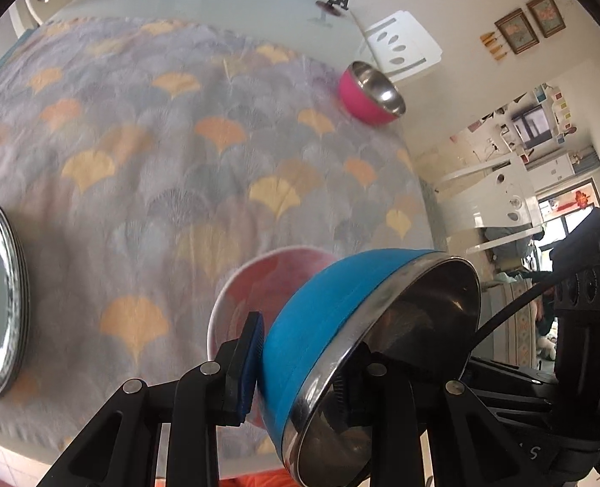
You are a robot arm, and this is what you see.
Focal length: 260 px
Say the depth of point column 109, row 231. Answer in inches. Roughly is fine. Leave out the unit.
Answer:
7
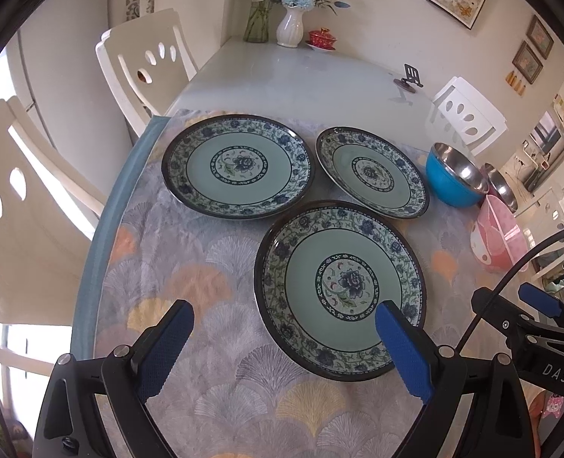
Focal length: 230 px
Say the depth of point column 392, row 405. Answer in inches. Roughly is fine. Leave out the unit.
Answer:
6
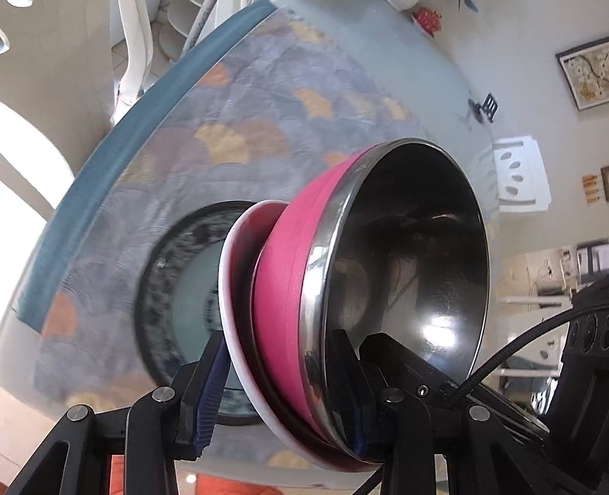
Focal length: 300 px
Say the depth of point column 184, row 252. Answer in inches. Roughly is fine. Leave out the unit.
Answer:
8
